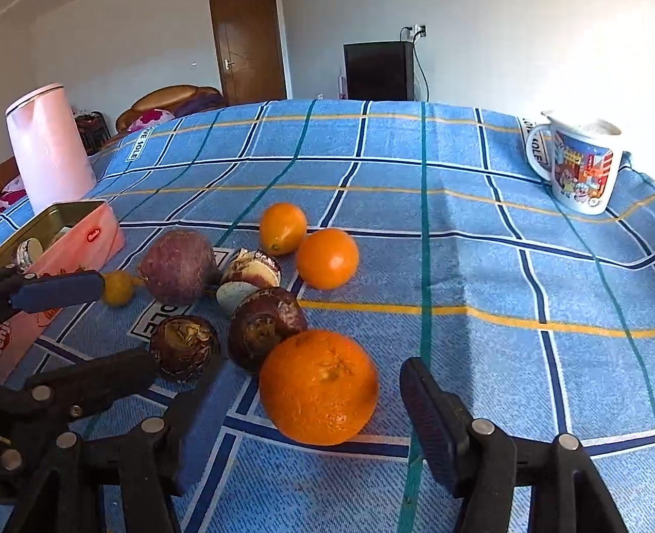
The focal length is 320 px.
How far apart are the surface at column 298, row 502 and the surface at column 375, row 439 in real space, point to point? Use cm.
4 cm

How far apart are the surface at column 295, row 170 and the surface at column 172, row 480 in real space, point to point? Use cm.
34 cm

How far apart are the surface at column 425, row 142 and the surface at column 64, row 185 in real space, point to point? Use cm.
55 cm

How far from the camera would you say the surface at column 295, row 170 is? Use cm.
Looks like 35 cm.

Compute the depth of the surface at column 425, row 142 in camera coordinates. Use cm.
Roughly 36 cm from the viewpoint.

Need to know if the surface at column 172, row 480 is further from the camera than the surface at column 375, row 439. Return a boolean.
False

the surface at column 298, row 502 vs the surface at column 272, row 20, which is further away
That's the surface at column 272, row 20.

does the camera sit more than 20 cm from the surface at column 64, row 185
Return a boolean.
True

